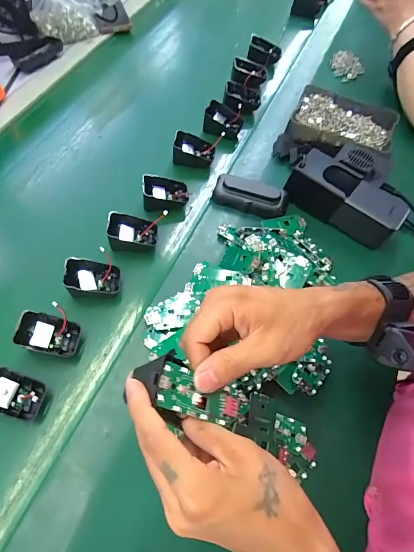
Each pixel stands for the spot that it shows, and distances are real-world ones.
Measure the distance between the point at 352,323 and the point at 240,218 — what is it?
0.832 ft

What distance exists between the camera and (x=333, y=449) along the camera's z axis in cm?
36.4

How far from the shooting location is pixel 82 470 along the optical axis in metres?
0.31

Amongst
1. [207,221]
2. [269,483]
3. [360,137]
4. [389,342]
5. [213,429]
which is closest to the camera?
[269,483]

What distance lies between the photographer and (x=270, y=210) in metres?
0.51

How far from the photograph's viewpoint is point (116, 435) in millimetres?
333

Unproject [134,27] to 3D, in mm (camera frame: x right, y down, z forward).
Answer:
(-212, -702, 990)

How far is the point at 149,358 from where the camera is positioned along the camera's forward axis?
1.236 feet

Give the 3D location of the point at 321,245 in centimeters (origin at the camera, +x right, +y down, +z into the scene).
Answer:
(15.5, -4.0, 50.4)

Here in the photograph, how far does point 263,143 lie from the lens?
616mm

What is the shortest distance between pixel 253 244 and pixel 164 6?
0.87 meters

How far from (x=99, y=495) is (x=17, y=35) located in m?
0.91

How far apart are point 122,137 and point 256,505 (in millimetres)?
1059

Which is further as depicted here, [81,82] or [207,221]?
[81,82]

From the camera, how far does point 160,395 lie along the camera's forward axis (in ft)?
0.74

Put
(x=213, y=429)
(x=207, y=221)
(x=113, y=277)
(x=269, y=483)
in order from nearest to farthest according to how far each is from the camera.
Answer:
(x=269, y=483) < (x=213, y=429) < (x=113, y=277) < (x=207, y=221)

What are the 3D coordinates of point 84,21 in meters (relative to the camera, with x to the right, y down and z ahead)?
(-0.269, -0.547, 0.738)

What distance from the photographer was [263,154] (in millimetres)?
603

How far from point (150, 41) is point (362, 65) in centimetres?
47.4

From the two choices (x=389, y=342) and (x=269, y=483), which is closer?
(x=269, y=483)

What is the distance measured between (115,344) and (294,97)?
586 millimetres

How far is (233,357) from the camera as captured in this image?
246mm

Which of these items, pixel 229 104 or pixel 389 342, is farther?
pixel 229 104
